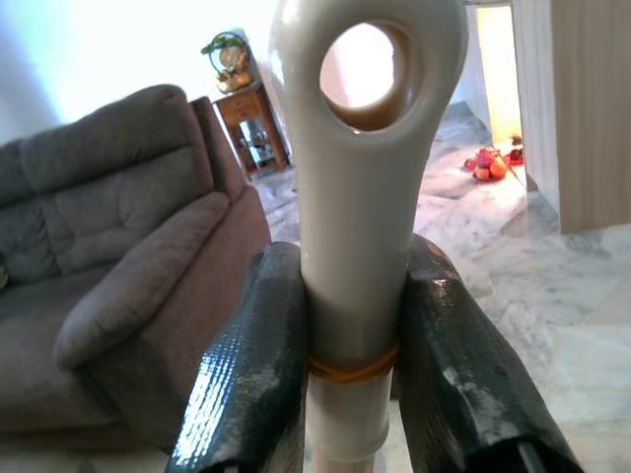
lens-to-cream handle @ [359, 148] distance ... 5.8 centimetres
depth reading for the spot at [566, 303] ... 113.1 centimetres
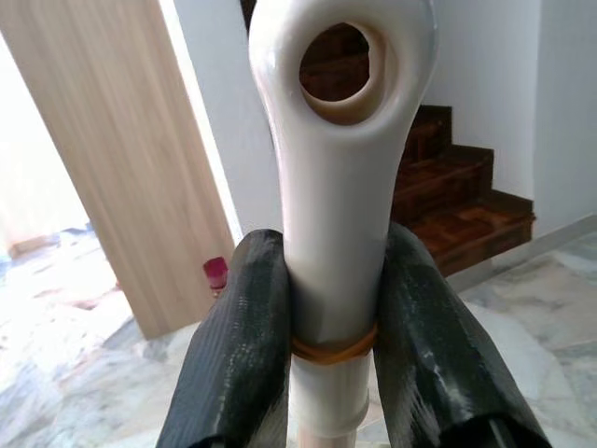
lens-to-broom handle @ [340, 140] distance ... 5.9 centimetres
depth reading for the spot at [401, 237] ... 8.6 centimetres
